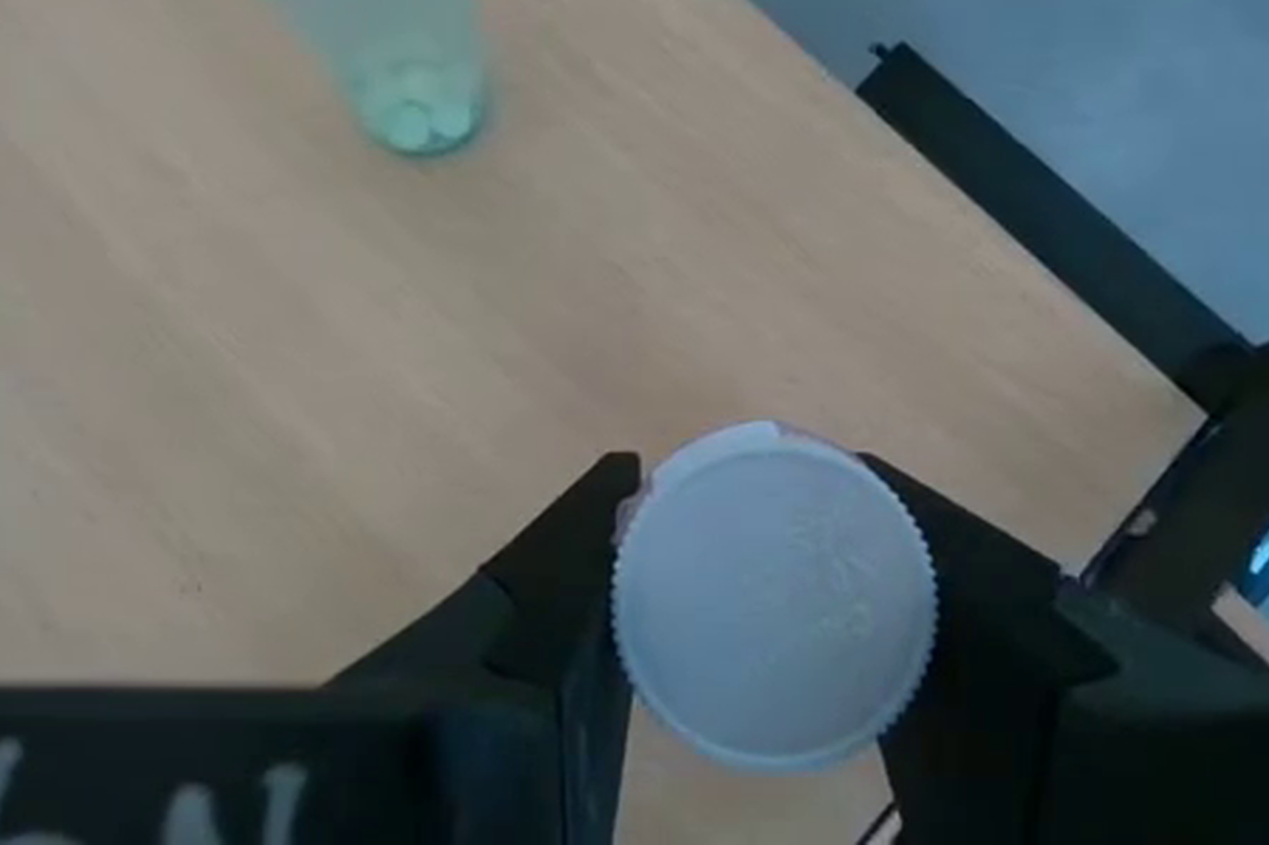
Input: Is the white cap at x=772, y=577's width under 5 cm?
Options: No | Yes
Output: Yes
